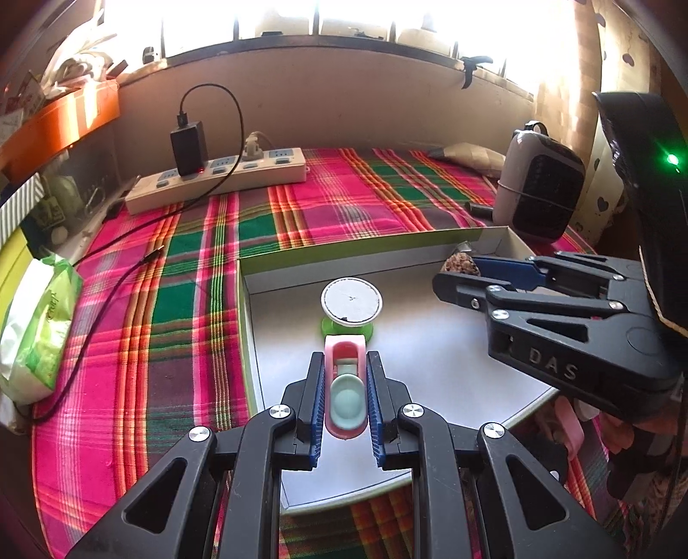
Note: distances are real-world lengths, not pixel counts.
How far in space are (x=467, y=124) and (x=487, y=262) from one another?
481 millimetres

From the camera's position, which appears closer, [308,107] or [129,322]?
[129,322]

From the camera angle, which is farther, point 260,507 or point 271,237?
point 271,237

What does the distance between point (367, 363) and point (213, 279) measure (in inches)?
5.81

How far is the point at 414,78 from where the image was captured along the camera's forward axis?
0.366 metres

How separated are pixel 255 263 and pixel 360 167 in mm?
274

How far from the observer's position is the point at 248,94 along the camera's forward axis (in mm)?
338

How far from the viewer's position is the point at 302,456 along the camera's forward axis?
65mm

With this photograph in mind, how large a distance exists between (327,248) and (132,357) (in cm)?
16.2

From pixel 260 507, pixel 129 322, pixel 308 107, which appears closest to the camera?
pixel 260 507

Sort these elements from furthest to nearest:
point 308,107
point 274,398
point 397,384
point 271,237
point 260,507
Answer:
point 308,107 → point 271,237 → point 274,398 → point 397,384 → point 260,507

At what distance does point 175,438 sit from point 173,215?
0.253 metres

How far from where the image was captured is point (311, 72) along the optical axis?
0.336 metres

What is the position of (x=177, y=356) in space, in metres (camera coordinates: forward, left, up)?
(0.147, 0.110, -0.042)

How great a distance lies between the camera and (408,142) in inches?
18.31

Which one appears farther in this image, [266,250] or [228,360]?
[266,250]

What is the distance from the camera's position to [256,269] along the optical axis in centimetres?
16.9

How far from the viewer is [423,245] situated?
7.87 inches

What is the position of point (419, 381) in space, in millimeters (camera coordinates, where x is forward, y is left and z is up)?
(149, -45, -54)

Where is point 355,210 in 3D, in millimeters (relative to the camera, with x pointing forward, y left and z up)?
(272, -12, 86)

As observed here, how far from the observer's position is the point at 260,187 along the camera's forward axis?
30.3 cm

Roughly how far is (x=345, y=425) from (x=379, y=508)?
0.192 feet

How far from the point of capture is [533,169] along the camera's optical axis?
201 millimetres
